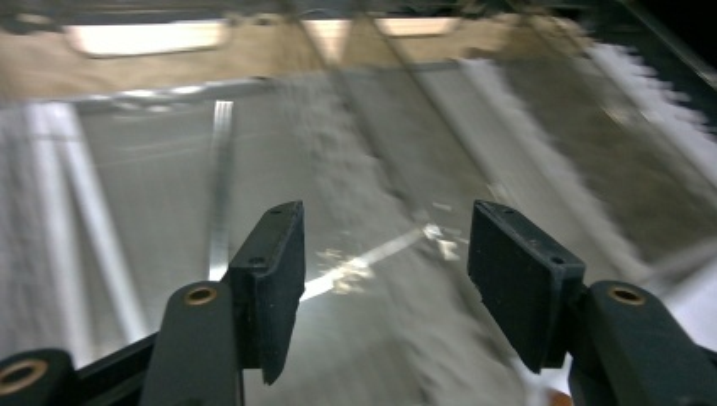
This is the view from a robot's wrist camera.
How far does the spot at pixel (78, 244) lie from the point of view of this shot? About 0.185 m.
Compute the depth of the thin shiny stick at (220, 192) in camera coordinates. About 0.224 m.
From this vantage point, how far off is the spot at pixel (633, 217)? About 0.268 m.
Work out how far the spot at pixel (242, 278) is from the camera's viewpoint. About 0.069 m.
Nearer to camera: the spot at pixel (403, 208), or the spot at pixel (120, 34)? The spot at pixel (403, 208).
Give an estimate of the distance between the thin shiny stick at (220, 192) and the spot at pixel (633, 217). About 0.292 m.
